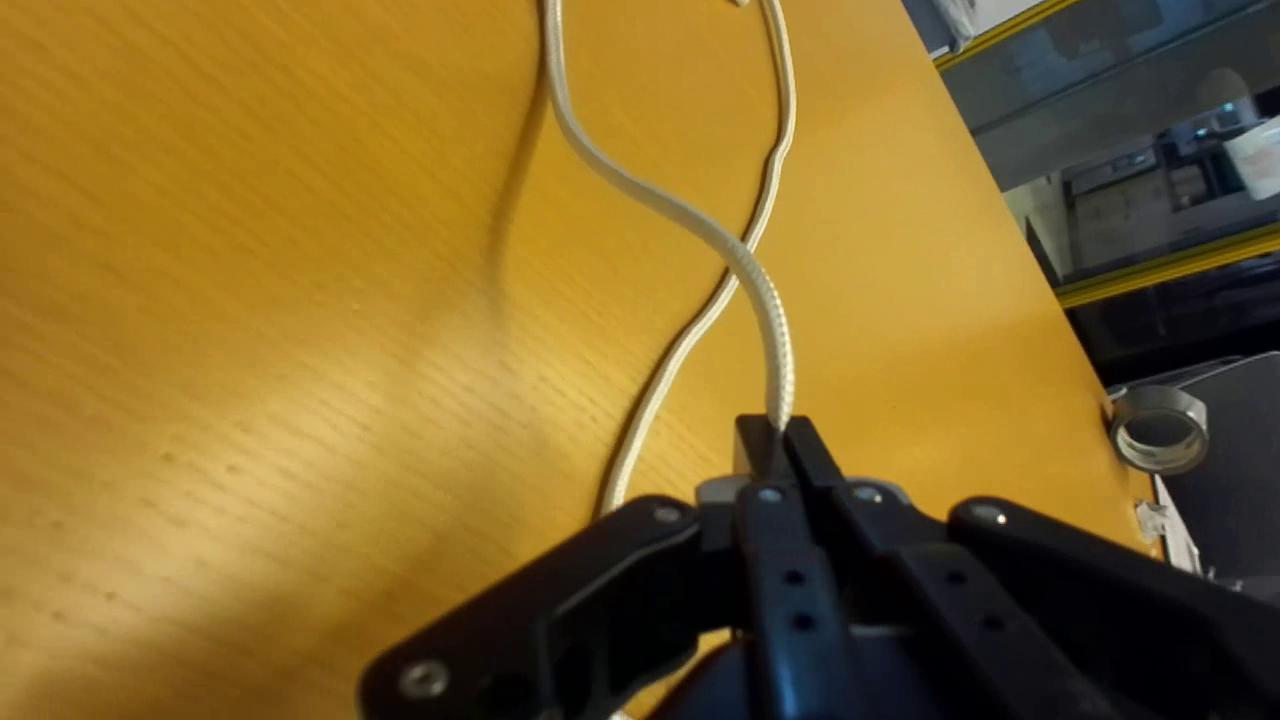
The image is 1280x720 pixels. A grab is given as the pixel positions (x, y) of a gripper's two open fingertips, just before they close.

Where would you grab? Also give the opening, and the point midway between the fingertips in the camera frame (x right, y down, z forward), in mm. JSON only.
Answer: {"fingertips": [[586, 172], [671, 240]], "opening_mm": 36, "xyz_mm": [-4, -45, 214]}

